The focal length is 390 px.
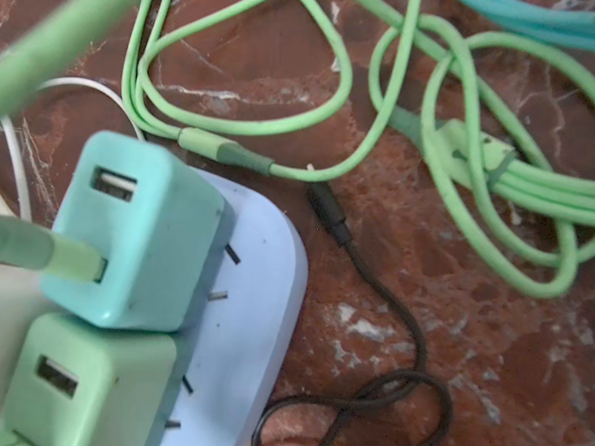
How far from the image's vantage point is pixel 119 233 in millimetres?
82

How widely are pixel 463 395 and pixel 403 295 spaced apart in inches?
1.34

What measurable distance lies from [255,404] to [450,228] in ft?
0.276

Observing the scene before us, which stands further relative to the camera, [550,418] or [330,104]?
[330,104]

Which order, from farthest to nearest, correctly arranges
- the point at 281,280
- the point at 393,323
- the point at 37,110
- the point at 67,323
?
1. the point at 37,110
2. the point at 393,323
3. the point at 281,280
4. the point at 67,323

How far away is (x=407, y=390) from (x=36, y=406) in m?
0.109

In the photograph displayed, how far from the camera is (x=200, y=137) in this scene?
0.513ft

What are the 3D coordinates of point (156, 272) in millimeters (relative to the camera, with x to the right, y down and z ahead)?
(-33, 11, 89)

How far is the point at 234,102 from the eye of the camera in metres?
0.173

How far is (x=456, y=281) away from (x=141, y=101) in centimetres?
14.4

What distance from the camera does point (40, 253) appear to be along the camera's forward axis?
65mm

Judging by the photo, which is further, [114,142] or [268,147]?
[268,147]

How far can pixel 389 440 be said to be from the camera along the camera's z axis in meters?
0.135

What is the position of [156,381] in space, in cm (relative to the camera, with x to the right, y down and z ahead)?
(-3.9, 4.1, 10.1)

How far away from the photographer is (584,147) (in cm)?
14.4

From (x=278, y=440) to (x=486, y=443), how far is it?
0.066 m

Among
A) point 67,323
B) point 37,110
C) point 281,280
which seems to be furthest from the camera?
point 37,110

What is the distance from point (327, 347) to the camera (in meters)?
0.145

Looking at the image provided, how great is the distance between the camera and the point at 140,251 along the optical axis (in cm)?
8.2

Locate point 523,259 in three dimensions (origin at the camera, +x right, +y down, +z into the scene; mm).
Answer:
(68, 12, 140)

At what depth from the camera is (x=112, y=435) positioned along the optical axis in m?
0.085

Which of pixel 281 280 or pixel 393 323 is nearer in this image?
pixel 281 280

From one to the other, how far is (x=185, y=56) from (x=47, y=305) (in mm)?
130
